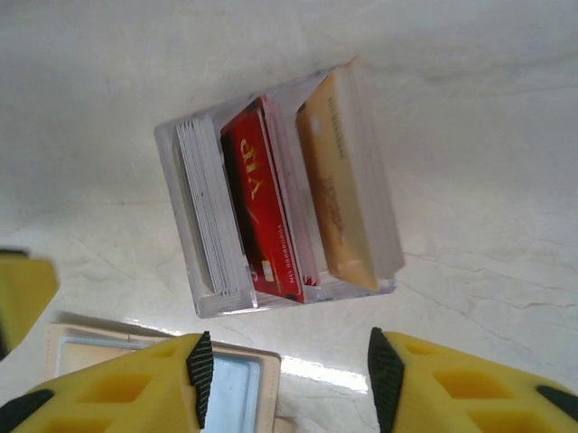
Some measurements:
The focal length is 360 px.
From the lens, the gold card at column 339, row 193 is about fifteen centimetres away.
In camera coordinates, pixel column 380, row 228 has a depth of fourteen centimetres.
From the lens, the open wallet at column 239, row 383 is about twenty-three centimetres away.
